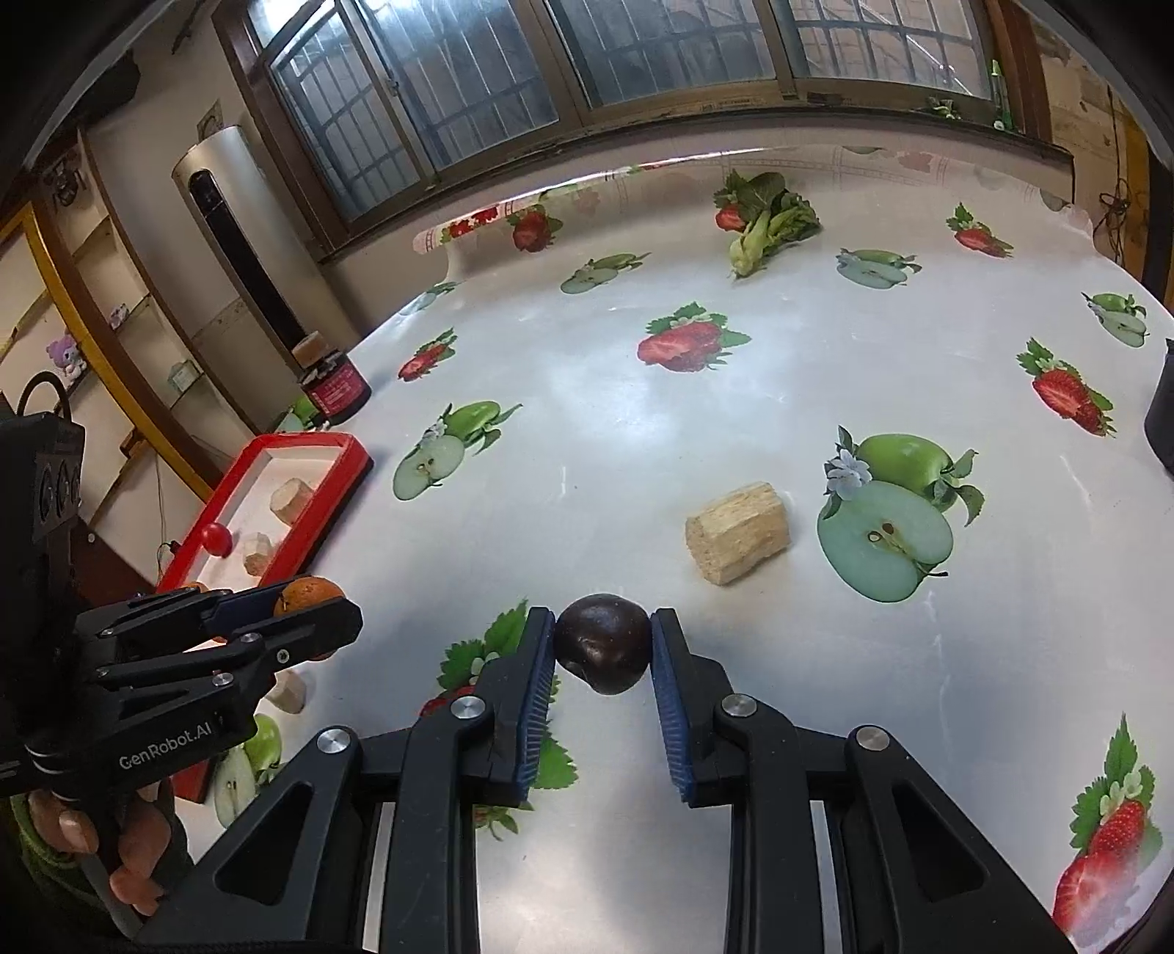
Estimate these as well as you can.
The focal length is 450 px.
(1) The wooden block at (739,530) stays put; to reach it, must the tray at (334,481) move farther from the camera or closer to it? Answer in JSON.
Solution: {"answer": "closer"}
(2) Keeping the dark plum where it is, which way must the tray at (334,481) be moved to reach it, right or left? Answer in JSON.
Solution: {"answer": "right"}
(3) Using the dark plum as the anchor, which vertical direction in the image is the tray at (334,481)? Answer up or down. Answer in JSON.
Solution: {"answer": "up"}
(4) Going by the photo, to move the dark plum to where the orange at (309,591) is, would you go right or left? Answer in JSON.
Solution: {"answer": "left"}
